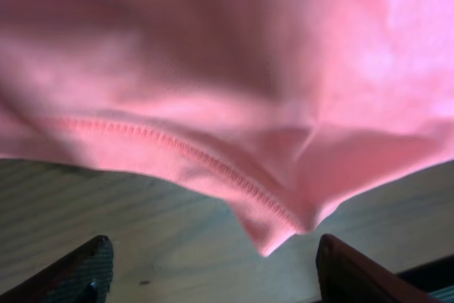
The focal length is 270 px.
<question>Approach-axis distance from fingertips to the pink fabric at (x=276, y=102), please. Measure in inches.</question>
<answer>Roughly 1.0 in ahead of the tips.</answer>
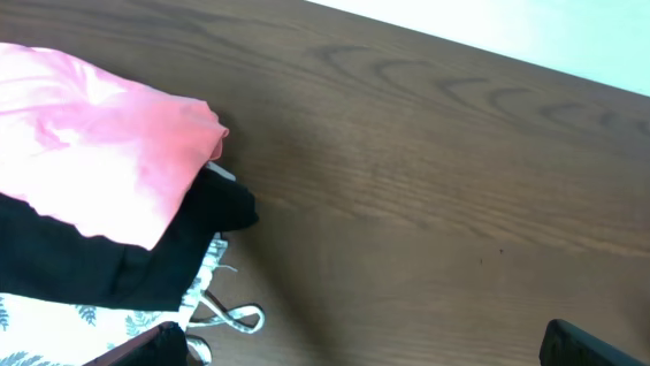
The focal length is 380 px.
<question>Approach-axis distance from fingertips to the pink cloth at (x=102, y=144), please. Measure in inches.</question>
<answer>Roughly 7.5 in ahead of the tips.</answer>
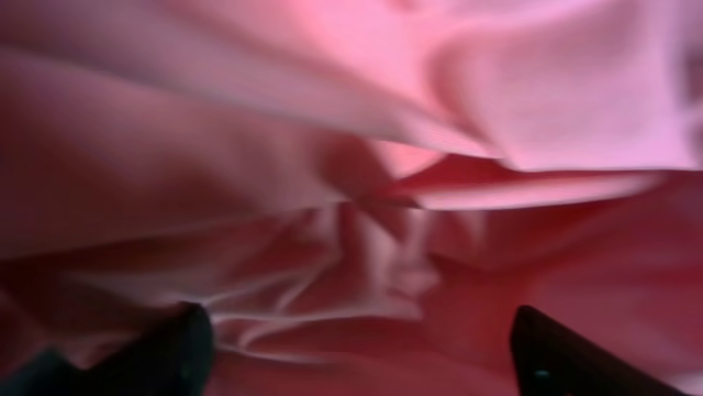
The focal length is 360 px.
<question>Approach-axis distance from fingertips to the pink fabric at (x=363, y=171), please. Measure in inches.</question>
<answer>Roughly 0.7 in ahead of the tips.</answer>
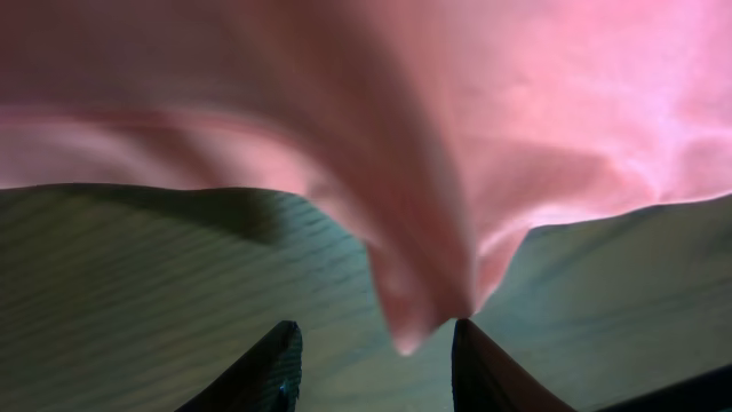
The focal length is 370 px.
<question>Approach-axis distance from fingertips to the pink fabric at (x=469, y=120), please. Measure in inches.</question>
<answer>Roughly 1.0 in ahead of the tips.</answer>
